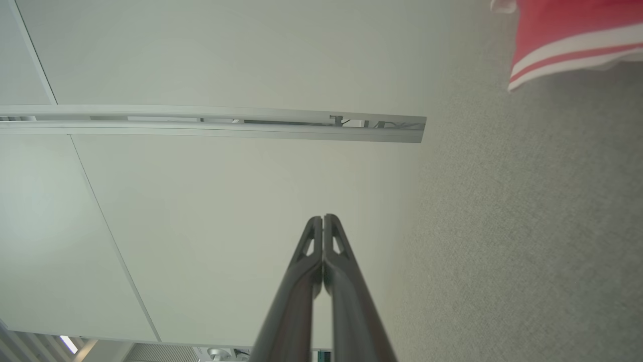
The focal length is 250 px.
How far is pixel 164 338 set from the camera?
112.1 centimetres

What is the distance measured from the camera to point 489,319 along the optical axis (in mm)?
198

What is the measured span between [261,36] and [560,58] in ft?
2.03

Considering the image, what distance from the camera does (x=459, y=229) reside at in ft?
0.81

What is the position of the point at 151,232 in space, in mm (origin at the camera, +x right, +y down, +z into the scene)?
(-583, 104, 841)

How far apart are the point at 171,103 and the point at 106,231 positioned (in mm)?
537

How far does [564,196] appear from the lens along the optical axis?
0.460 ft

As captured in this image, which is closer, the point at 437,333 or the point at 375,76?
the point at 437,333

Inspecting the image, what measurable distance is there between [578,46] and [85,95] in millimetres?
944

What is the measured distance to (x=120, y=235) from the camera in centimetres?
85.2

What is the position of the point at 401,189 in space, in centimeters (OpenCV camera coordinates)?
(24.4, -3.7, 74.3)

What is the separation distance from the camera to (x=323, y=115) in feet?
2.16

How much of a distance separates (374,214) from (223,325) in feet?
2.71

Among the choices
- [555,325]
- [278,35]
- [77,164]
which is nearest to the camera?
[555,325]

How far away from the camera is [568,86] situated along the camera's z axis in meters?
0.14

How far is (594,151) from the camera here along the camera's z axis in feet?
0.41

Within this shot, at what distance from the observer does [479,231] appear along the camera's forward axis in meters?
0.22

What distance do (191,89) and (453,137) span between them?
2.094ft

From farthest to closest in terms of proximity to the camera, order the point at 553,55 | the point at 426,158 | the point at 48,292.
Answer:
the point at 48,292 > the point at 426,158 > the point at 553,55

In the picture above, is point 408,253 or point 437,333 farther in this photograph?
point 408,253

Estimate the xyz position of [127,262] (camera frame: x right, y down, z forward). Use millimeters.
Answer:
(-726, 228, 908)

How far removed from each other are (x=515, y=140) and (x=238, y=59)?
62.2cm

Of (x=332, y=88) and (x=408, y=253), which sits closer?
(x=408, y=253)
